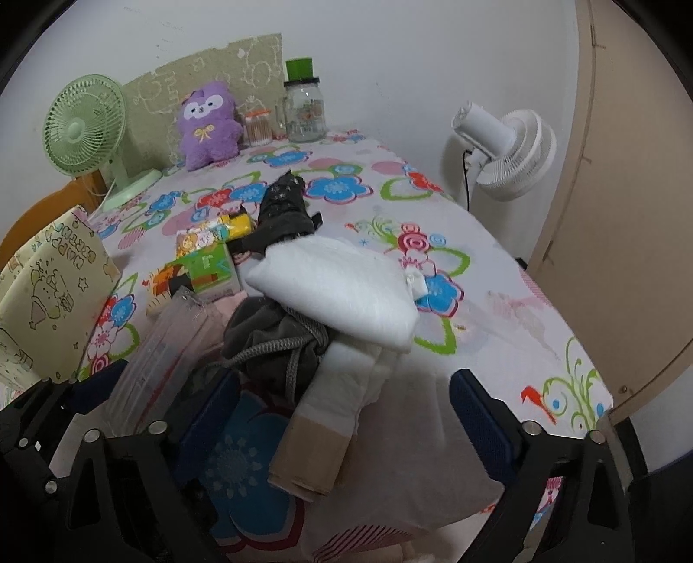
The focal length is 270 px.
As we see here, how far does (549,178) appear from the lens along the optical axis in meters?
0.78

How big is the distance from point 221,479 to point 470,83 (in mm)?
922

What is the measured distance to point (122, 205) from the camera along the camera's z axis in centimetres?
39.4

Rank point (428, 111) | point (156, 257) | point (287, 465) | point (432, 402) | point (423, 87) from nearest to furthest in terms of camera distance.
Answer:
point (287, 465)
point (432, 402)
point (156, 257)
point (423, 87)
point (428, 111)

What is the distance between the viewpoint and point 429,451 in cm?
10.6

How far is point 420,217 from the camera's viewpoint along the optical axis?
244mm

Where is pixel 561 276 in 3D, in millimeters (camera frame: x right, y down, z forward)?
(969, -93, 895)

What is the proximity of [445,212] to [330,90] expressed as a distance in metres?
0.51

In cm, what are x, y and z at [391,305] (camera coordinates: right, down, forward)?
(1.8, 0.3, 10.1)

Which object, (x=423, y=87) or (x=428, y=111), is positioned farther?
(x=428, y=111)

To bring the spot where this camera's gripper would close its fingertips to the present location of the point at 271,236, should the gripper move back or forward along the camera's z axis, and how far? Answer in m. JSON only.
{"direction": "forward", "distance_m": 0.054}

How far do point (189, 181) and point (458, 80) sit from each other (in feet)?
2.40

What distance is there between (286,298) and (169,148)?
0.69 m

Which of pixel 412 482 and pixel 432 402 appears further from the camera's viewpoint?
pixel 432 402

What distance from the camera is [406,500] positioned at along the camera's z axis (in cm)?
9.1

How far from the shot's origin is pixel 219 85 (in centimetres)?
40.8

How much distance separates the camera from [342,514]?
88mm

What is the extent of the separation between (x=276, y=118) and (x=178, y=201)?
0.965 ft

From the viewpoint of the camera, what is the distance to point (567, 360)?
12.7 centimetres

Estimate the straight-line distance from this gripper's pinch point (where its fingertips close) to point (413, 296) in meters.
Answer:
0.07

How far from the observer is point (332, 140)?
1.537 ft

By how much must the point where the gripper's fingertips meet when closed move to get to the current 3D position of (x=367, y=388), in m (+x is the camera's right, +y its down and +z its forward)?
(0.011, 0.011, 0.003)

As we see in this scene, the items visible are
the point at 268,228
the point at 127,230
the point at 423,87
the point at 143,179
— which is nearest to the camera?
the point at 268,228

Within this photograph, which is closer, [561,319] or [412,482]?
[412,482]

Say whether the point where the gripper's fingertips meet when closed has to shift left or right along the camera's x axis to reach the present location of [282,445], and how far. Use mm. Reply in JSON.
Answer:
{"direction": "left", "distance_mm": 26}

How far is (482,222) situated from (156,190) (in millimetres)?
1052

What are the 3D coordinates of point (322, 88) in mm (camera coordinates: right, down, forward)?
(-53, -503, 497)
